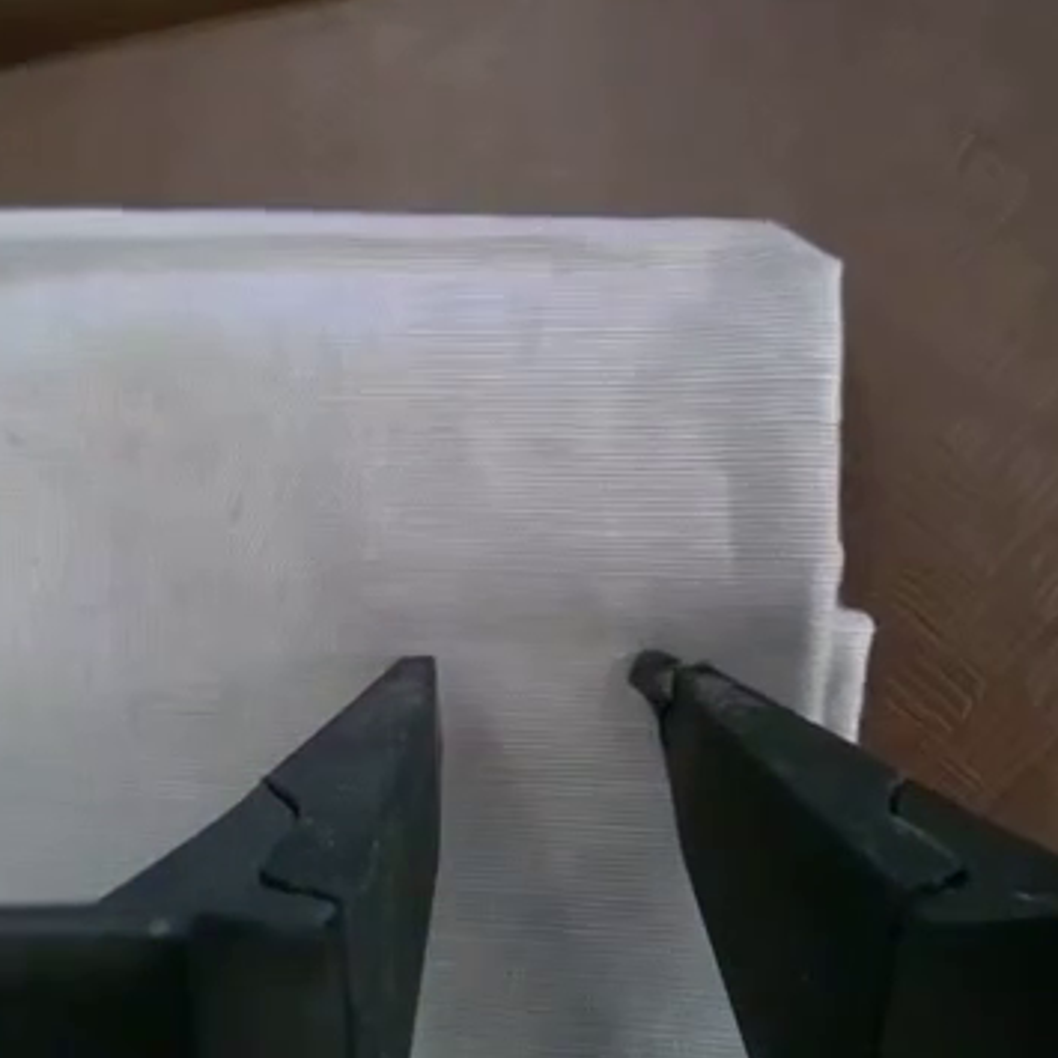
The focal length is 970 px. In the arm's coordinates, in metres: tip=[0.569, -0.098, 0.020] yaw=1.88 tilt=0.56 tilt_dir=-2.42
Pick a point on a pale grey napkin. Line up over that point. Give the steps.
Pale grey napkin: pixel (102, 472)
Spot straight below the gripper: (576, 695)
Gap right in the image ~ -0.062 m
Gap up in the image ~ 0.029 m
Image right, in the arm's axes = (cos(yaw), sin(yaw)) = (cos(1.88), sin(1.88)) = (-0.304, 0.953)
Image up, in the arm's axes = (-sin(yaw), cos(yaw)) = (-0.953, -0.304)
Move = gap right * image right + gap up * image up = -0.062 * (-0.304, 0.953) + 0.029 * (-0.953, -0.304) = (-0.009, -0.068) m
New position = tip + move = (0.569, -0.098) + (-0.009, -0.068) = (0.560, -0.166) m
Length of the move = sqrt((-0.009)**2 + (-0.068)**2) = 0.069 m
Lined up before moving (within 0.02 m)? 0.069 >= 0.02, so no
